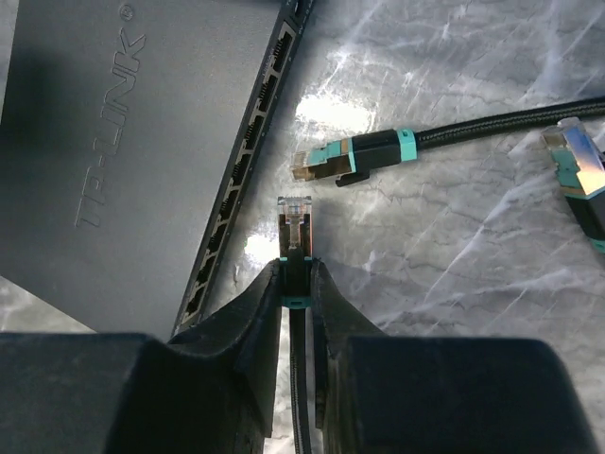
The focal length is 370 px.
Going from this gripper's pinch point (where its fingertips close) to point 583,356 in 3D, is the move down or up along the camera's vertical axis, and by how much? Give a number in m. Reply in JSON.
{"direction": "down", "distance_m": 0.028}

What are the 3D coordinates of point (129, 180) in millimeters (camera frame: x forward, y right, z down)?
(137, -67, -17)

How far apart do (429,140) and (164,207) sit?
9.7 cm

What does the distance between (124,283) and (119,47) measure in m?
0.087

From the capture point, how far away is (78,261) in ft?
0.493

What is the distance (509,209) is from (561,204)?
0.63 inches

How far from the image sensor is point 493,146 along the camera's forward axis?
0.418ft

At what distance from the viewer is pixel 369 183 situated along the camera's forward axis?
14.0cm

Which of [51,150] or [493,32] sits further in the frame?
[51,150]

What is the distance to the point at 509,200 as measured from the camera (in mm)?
129

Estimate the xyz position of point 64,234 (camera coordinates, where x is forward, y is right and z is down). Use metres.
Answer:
(0.150, -0.099, 0.004)

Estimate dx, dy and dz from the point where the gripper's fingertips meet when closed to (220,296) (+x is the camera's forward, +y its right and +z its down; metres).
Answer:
(0.016, -0.034, 0.013)

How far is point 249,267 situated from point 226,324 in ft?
0.247

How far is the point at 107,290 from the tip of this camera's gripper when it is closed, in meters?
0.077

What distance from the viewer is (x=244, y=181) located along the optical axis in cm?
14.5

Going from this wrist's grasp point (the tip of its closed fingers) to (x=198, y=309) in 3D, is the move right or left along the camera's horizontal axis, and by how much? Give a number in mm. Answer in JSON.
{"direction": "left", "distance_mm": 42}

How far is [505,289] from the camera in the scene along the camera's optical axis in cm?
13.5

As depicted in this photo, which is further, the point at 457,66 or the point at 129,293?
the point at 129,293

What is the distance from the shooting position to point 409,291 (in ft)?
0.471

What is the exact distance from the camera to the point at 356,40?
133 millimetres

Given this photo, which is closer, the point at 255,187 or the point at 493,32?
the point at 493,32

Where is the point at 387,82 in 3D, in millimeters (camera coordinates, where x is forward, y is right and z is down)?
(133, 28, -51)

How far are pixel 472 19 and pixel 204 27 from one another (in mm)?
88

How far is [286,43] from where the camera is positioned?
126mm

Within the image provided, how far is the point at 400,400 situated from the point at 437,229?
11.4 centimetres
